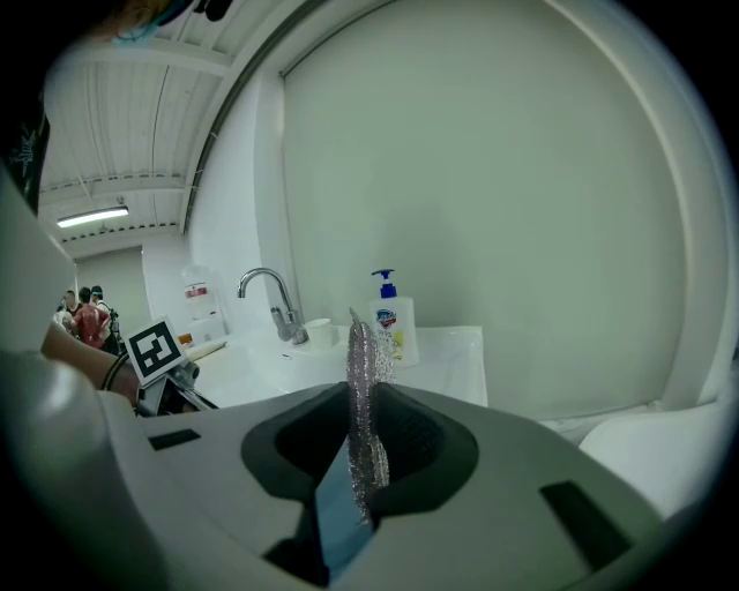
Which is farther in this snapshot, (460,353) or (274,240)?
(274,240)

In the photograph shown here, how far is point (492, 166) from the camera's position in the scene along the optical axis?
33.0 cm

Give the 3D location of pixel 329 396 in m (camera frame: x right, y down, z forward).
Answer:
(-0.020, 0.055, 0.087)

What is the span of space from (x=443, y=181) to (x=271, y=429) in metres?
0.568

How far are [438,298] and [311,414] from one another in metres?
0.471

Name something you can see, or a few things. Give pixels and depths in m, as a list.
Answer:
- scrubber (364,348): 0.109 m

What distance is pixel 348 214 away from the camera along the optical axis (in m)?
0.590

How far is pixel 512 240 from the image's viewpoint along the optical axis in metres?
0.347

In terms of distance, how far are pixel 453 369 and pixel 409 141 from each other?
62.7 centimetres

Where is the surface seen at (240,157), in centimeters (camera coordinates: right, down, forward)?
(-72.2, -80.3, 71.6)

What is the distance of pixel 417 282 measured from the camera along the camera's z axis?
0.501 metres

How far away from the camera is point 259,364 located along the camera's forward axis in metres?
0.580

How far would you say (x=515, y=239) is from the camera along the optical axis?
1.124ft

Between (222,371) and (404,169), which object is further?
(222,371)

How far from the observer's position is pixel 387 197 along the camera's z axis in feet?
1.648

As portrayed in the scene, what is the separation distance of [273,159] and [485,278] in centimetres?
107.9

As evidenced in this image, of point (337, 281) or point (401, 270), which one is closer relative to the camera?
point (401, 270)

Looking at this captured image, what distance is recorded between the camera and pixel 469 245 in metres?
0.408
